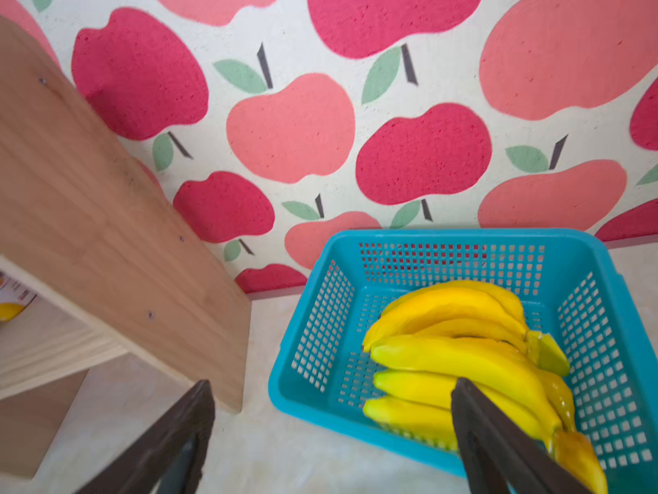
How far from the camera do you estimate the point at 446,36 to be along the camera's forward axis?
297 millimetres

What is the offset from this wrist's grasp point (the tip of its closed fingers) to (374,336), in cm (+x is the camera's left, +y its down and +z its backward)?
(-6.1, 6.2, -27.4)

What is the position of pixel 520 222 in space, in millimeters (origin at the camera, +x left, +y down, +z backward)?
(-301, -36, -433)

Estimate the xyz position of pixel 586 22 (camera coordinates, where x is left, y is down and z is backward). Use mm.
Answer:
(-261, -212, -274)

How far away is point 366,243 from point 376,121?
166 mm

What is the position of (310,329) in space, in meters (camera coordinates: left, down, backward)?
(0.026, 0.108, -0.394)

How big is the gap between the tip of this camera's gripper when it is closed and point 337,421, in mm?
222

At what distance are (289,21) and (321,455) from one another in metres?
0.493

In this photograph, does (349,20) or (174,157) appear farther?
(174,157)

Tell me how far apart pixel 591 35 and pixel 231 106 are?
41.0 cm

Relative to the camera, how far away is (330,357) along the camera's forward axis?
431mm

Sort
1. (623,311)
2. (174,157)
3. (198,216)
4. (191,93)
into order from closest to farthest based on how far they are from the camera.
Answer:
(623,311) → (191,93) → (174,157) → (198,216)

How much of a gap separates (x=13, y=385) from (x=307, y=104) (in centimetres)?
46.7

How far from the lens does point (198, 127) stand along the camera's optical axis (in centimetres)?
38.2

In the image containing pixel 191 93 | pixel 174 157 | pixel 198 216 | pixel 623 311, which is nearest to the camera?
pixel 623 311

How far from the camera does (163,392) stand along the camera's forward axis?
0.517m

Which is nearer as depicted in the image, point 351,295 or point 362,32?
point 362,32

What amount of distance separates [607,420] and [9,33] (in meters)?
0.667

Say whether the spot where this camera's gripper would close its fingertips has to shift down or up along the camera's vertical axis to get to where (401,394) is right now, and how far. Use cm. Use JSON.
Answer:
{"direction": "down", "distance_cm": 9.4}

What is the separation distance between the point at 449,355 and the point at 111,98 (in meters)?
0.508

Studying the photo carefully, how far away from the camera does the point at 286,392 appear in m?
0.332

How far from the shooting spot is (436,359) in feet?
0.940

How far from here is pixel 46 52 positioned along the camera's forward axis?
1.002ft

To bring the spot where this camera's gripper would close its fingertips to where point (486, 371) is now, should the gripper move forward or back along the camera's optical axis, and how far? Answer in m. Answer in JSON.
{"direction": "forward", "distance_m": 0.174}

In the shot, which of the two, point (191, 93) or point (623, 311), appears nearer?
point (623, 311)

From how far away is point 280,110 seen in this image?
362mm

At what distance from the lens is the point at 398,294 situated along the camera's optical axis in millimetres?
476
